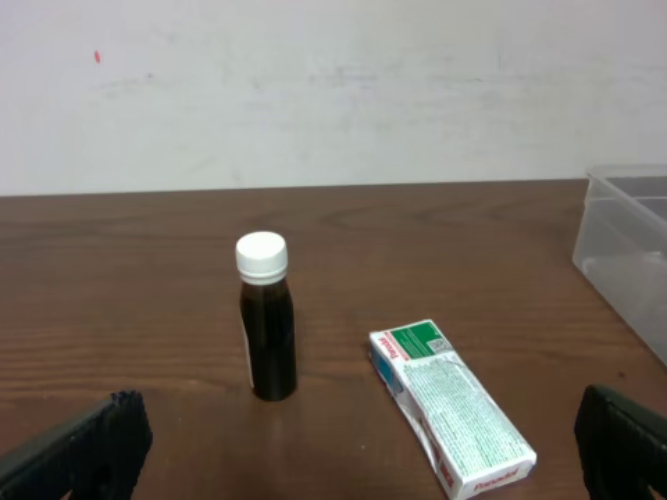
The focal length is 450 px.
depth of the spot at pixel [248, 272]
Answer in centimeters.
26.1 cm
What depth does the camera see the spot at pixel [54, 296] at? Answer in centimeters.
41.5 cm
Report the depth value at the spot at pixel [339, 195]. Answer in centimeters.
59.4 cm
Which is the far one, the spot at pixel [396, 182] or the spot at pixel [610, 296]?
the spot at pixel [396, 182]
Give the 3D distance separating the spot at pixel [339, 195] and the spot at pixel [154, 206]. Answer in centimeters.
23.2 cm
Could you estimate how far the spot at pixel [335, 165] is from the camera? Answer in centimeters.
60.5 cm
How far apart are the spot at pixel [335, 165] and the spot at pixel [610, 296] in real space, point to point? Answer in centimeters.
36.0 cm
